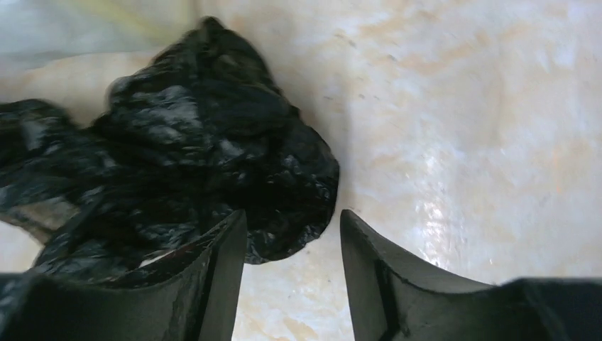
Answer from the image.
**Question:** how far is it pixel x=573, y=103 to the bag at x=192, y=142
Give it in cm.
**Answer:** 24.1

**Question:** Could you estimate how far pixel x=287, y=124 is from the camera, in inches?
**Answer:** 7.3

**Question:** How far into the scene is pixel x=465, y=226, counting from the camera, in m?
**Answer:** 0.211

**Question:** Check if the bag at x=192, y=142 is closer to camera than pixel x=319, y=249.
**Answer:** yes

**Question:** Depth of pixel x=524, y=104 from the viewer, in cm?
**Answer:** 19.8

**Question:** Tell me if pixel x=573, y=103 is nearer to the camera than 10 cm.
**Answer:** no

